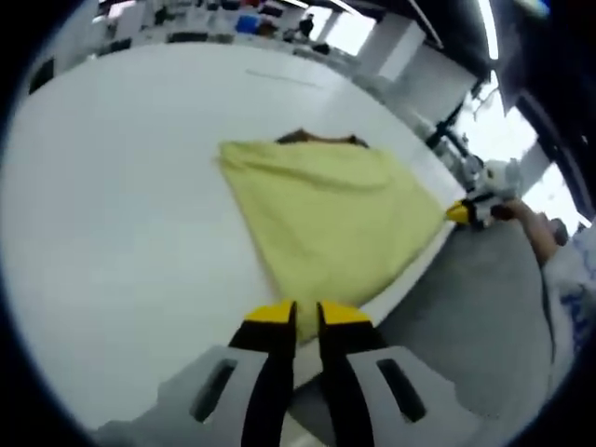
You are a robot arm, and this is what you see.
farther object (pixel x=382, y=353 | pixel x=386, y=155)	pixel x=386, y=155
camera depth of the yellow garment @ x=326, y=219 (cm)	19
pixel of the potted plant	potted plant not found
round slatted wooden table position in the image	not in view
